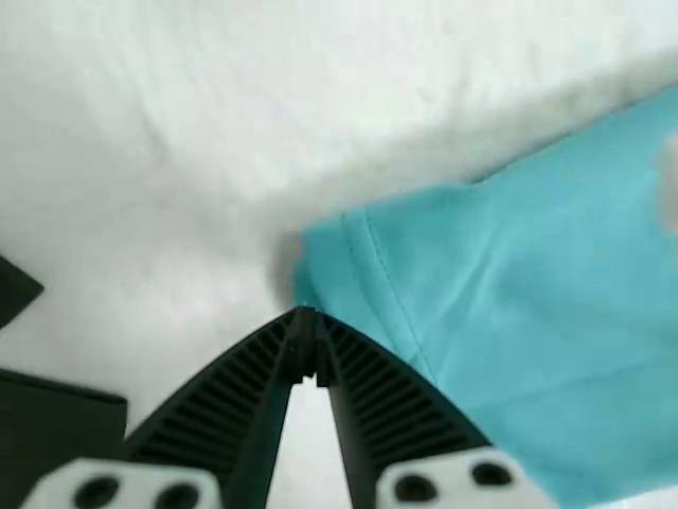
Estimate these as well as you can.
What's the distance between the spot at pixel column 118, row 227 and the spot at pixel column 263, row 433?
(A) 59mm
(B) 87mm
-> B
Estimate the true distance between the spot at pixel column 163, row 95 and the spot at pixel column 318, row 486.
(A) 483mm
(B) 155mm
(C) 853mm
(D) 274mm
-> B
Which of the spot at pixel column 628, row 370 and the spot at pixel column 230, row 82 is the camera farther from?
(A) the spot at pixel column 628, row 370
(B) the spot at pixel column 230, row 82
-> A
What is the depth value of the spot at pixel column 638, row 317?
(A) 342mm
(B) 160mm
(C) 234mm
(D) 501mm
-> B
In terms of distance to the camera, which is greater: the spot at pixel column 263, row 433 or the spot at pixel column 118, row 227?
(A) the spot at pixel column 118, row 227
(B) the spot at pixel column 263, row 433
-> A
